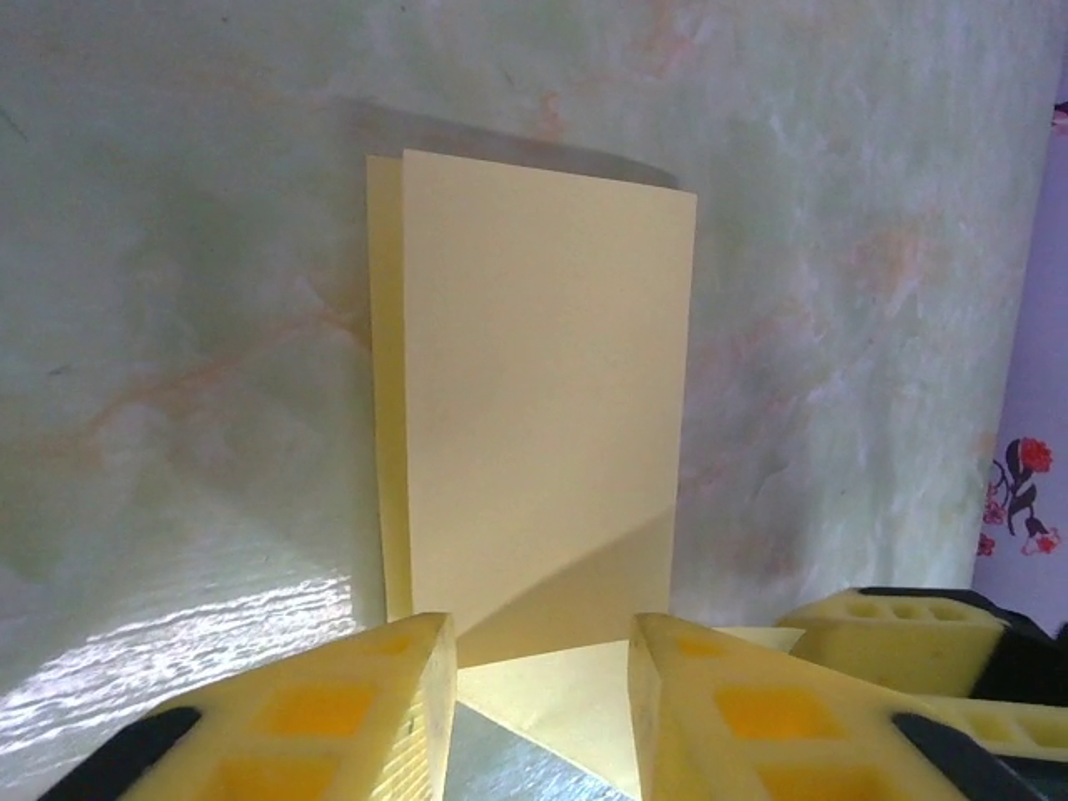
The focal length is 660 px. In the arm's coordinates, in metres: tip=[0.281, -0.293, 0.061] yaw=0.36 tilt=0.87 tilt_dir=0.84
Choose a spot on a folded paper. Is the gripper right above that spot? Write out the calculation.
Folded paper: at (538, 384)
Going straight down, the gripper lands at: (368, 525)
Offset right in the image ≈ 0.040 m
Offset up in the image ≈ 0.024 m
Image right, in the arm's axes = (cos(yaw), sin(yaw)) = (cos(0.36), sin(0.36)) = (0.936, 0.352)
Image up, in the arm's axes = (-sin(yaw), cos(yaw)) = (-0.352, 0.936)
Move = offset right · image right + offset up · image up = 0.040 · (0.936, 0.352) + 0.024 · (-0.352, 0.936) = (0.029, 0.037) m
New position = tip + move = (0.281, -0.293) + (0.029, 0.037) = (0.310, -0.256) m
Distance to move = √(0.029² + 0.037²) = 0.047 m
Lined up (within 0.02 m)? 0.047 ≥ 0.02, so no
